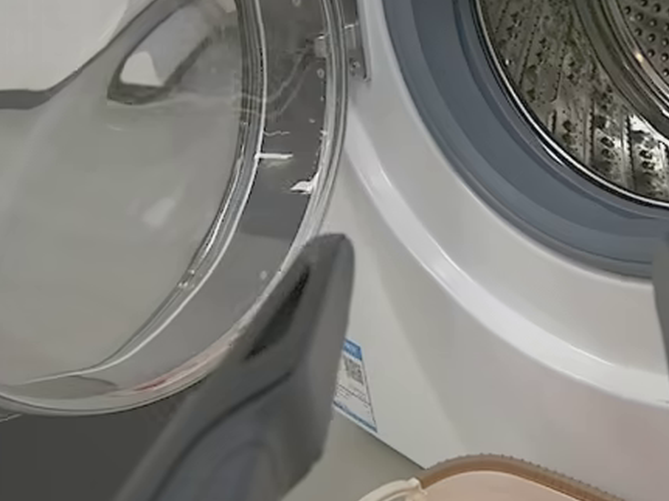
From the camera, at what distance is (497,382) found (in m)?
0.563

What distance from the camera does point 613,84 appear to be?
71.1 centimetres

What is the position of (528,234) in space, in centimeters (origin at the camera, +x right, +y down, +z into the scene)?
(12.8, -0.9, 50.2)

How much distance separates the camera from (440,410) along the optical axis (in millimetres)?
639

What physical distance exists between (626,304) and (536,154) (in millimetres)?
129

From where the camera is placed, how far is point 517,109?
1.815 feet

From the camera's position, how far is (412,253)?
1.870 feet

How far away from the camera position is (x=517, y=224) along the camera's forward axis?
504 mm

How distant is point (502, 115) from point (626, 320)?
0.561ft

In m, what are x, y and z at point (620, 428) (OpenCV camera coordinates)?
(0.181, 0.115, 0.484)

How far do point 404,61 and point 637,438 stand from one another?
0.948 ft

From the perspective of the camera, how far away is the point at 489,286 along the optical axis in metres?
0.546

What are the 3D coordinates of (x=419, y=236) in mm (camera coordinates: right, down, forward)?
(63, -10, 572)

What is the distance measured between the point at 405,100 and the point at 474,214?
0.311 ft

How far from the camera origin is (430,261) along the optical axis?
0.566m

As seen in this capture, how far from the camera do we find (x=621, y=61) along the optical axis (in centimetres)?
71.4
